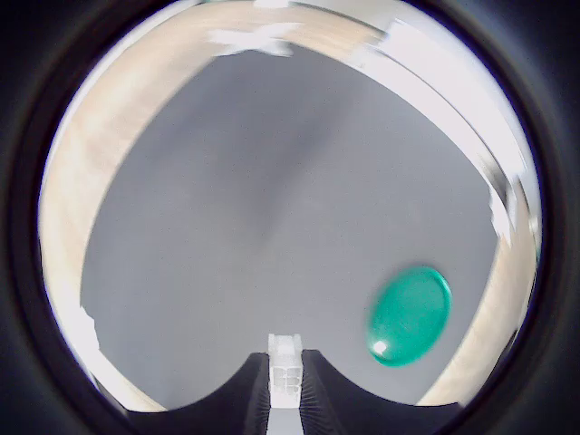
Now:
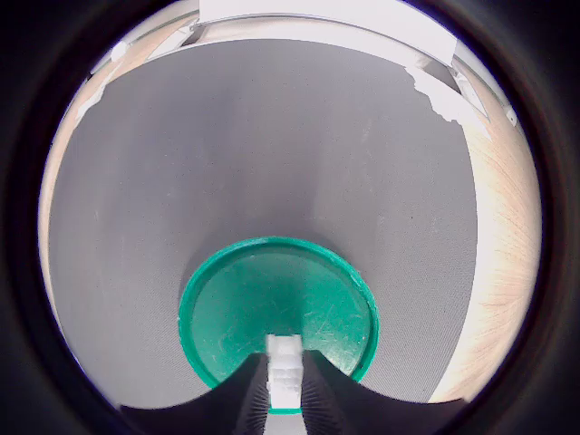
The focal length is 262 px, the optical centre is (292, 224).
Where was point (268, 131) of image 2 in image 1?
[441, 214]
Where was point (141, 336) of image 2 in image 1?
[331, 316]
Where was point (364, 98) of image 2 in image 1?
[473, 209]
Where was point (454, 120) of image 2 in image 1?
[498, 231]
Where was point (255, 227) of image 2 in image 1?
[426, 263]
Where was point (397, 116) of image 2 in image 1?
[480, 225]
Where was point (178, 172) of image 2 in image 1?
[399, 215]
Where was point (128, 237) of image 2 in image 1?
[353, 242]
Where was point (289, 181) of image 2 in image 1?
[442, 246]
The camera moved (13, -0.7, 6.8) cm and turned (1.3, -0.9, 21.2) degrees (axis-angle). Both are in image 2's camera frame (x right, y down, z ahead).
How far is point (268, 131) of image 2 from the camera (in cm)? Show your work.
In image 1: (441, 214)
Lens distortion: too large to triangulate
Depth by eye ≈ 11.3 cm
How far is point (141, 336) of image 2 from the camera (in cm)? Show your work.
In image 1: (331, 316)
Lens distortion: too large to triangulate
Depth by eye ≈ 9.4 cm
